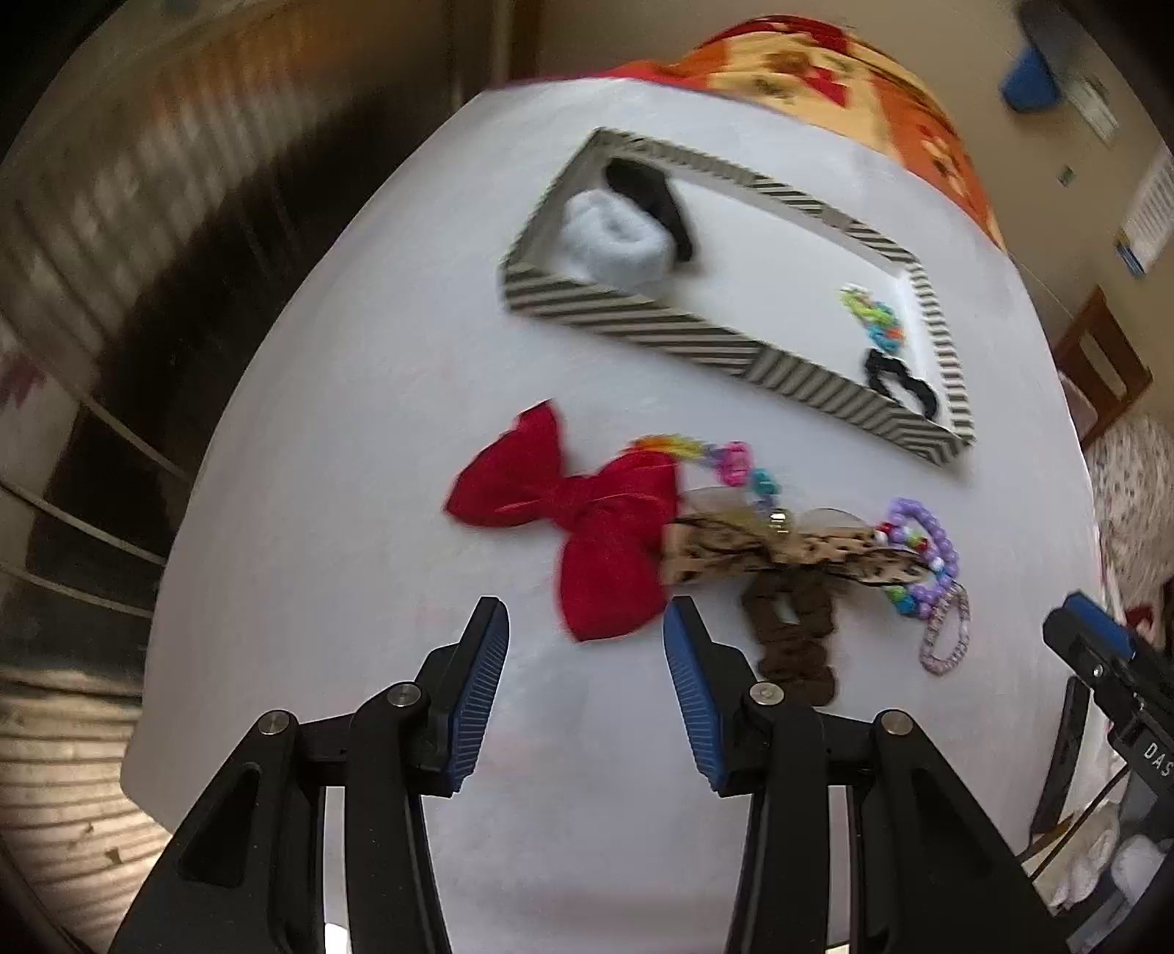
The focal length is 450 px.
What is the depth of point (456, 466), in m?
0.212
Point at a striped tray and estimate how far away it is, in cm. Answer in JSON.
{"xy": [536, 289], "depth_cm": 23.0}
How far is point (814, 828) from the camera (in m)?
0.045
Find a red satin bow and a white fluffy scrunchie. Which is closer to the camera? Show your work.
Red satin bow: at (613, 511), depth ~ 19.0 cm
White fluffy scrunchie: at (625, 249), depth ~ 22.1 cm
Compare the depths: 19.0 < 22.1
Answer: red satin bow
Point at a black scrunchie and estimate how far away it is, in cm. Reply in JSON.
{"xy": [878, 362], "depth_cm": 26.8}
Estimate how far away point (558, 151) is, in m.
0.330
